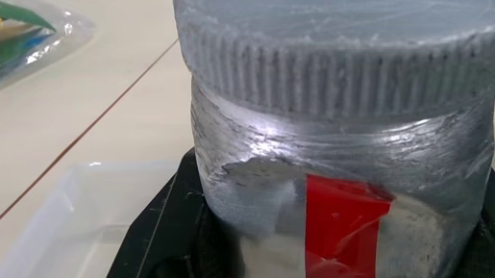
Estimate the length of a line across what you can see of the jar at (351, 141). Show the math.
Actual span ≈ 4.7 cm
Endpoints: (195, 141), (492, 141)
Apparent span = 492 - 195 = 297 px
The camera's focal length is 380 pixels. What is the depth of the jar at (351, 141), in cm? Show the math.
Depth = focal length × actual span / apparent span = 380 × 4.7 / 297 = 6.0 cm
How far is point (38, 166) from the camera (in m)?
0.26
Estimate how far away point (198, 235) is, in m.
0.06
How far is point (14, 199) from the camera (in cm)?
23.2
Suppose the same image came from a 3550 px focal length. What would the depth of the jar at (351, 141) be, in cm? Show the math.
Depth = focal length × actual span / apparent span = 3550 × 4.7 / 297 = 56.2 cm
